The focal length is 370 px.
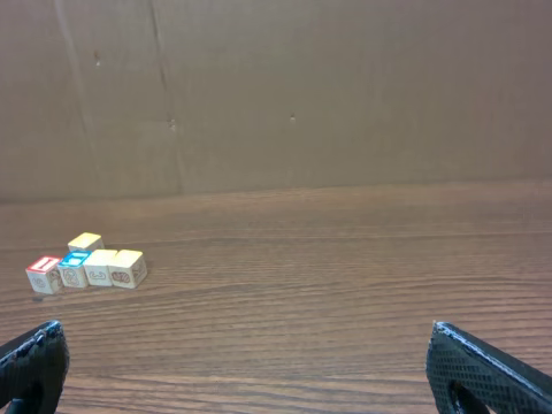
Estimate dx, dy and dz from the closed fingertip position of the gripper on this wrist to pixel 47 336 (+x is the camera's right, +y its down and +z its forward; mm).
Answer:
(-45, -4, -12)

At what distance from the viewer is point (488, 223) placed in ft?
1.640

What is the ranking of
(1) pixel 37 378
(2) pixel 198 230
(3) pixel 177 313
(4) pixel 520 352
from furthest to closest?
(2) pixel 198 230
(3) pixel 177 313
(4) pixel 520 352
(1) pixel 37 378

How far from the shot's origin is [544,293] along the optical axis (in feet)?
1.238

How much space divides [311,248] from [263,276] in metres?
0.078

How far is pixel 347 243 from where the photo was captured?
473 millimetres

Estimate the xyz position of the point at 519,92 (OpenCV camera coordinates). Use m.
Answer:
(0.348, -0.165, 0.562)

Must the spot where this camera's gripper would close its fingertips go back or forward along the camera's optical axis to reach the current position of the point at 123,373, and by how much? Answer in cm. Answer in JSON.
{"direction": "forward", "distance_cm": 21.1}

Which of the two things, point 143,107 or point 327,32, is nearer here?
point 327,32

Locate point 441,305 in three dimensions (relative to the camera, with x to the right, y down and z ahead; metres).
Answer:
(0.156, 0.093, 0.367)

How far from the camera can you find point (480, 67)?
54.7 cm

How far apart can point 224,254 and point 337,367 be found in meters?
0.206

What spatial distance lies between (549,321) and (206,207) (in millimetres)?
436

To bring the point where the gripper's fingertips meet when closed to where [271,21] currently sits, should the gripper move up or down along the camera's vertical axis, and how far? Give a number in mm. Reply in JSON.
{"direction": "up", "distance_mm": 294}

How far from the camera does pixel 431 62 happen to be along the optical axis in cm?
54.4

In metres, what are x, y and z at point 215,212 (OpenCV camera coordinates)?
(-0.094, 0.008, 0.568)

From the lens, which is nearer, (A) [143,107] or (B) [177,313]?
(B) [177,313]

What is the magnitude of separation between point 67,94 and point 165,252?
318mm

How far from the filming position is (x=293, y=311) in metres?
0.367

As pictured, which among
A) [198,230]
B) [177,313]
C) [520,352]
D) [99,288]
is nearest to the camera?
[520,352]

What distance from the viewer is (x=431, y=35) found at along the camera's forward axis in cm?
52.8

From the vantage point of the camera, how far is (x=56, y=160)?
618mm

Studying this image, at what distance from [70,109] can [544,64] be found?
706mm

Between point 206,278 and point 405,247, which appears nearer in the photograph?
point 206,278

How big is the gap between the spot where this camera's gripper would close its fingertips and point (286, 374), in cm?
23.1

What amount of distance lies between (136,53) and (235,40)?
0.492 feet

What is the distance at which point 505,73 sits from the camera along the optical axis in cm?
55.0
